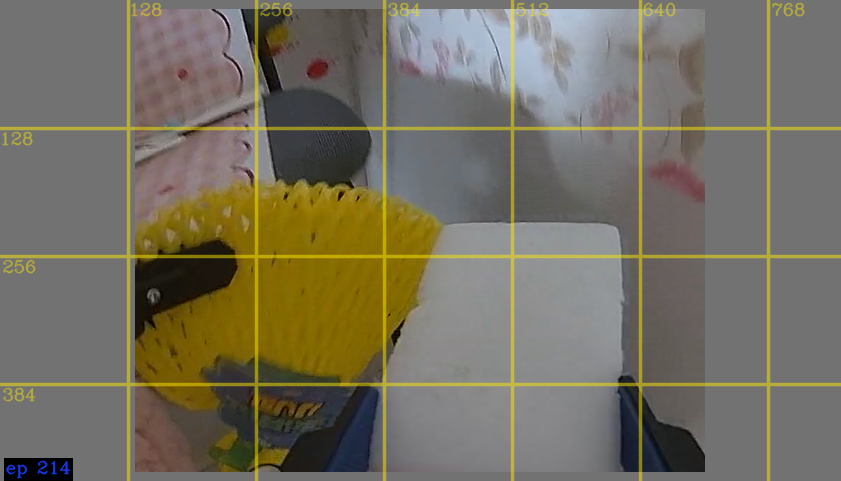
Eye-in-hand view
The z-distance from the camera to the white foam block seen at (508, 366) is 109 millimetres.
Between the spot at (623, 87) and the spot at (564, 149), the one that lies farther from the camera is the spot at (564, 149).
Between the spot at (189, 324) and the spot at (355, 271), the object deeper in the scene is the spot at (355, 271).
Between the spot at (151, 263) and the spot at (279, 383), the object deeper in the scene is the spot at (279, 383).
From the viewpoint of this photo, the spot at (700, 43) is 286 millimetres away.
